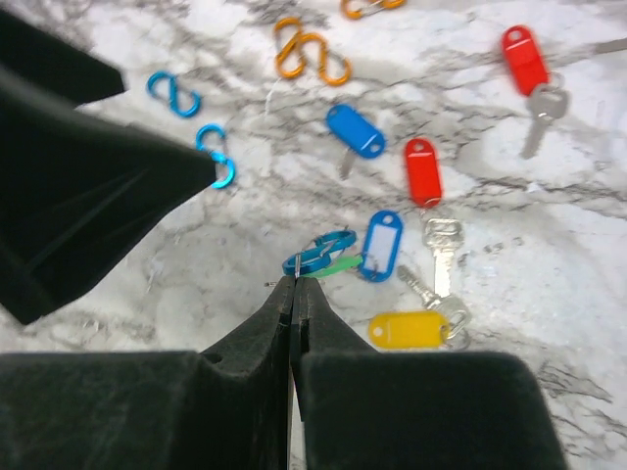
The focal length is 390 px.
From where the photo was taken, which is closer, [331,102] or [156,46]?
[331,102]

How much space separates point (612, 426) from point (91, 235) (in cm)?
27.7

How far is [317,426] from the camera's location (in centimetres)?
3.1

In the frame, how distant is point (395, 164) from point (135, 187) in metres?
0.179

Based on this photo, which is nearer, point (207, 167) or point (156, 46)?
point (207, 167)

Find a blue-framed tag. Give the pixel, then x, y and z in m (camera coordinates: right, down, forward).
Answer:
(381,245), at (0.043, 0.005, 0.250)

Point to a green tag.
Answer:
(338, 264)

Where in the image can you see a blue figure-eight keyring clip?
(320, 253)

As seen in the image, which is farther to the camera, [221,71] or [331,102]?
[221,71]

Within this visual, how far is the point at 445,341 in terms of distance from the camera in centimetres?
23.5

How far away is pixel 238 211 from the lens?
276mm

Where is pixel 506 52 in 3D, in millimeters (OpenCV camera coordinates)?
(128, -124, 257)

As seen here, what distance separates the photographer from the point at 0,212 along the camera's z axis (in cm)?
10.4

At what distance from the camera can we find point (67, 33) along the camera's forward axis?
33.7 centimetres

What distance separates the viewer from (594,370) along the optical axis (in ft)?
0.723

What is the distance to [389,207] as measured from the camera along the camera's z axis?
0.849 ft

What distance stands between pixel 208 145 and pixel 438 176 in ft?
0.554

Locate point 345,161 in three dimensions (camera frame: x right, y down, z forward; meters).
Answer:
(0.021, -0.053, 0.270)

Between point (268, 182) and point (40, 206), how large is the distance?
17.6cm

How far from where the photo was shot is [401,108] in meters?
0.271
